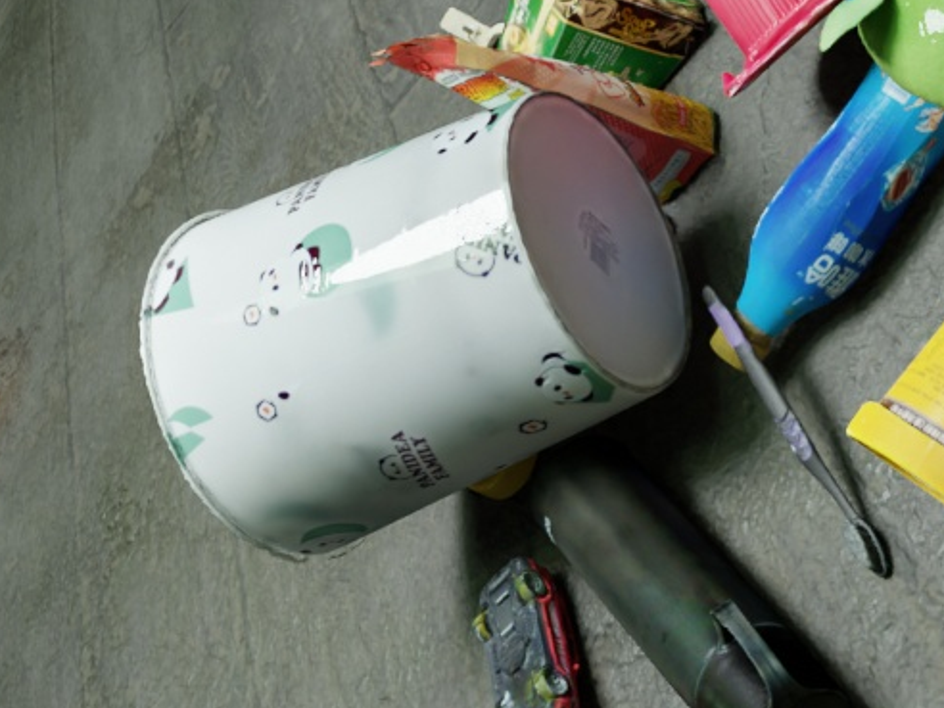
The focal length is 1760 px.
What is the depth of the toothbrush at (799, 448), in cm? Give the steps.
Edge pixels: (703, 291), (890, 576)
Physical size across the view: about 18.0 cm
Size in pixels = sqrt((890 - 703)^2 + (576 - 291)^2) = 341 px
Distance from the camera = focal length * physical size / size in pixels = 1760 * 18.0 / 341 = 92.9 cm
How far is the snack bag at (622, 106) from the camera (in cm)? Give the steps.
Edge pixels: (410, 39), (698, 174)
Physical size across the view: about 20.1 cm
Size in pixels = sqrt((698 - 410)^2 + (174 - 39)^2) = 318 px
Distance from the camera = focal length * physical size / size in pixels = 1760 * 20.1 / 318 = 111.2 cm
